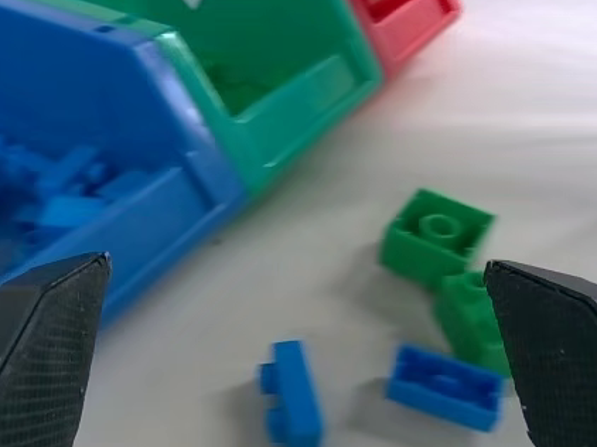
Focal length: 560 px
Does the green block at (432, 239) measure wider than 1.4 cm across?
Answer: Yes
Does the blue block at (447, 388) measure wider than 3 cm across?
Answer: No
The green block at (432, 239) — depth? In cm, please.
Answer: 20.8 cm.
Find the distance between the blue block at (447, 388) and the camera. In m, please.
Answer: The blue block at (447, 388) sits about 0.169 m away.
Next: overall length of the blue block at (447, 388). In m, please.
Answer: Best guess, 0.032 m.
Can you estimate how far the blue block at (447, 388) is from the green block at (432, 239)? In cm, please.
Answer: Roughly 6.0 cm in a straight line.
